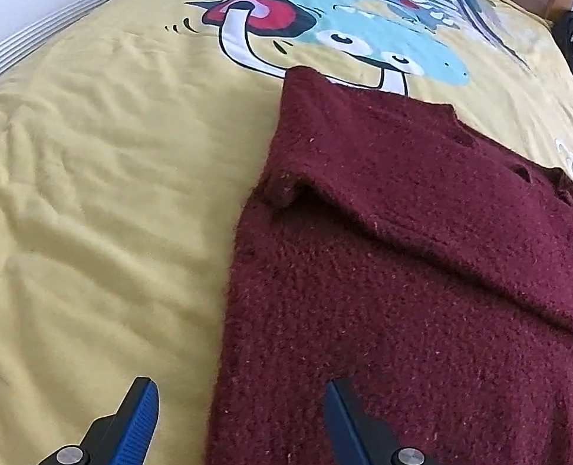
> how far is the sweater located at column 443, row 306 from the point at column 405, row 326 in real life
1.4 inches.
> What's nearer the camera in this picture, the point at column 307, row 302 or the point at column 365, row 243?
The point at column 307, row 302.
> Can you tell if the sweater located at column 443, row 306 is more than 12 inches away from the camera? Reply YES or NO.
NO.
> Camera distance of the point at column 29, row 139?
11.1 inches.
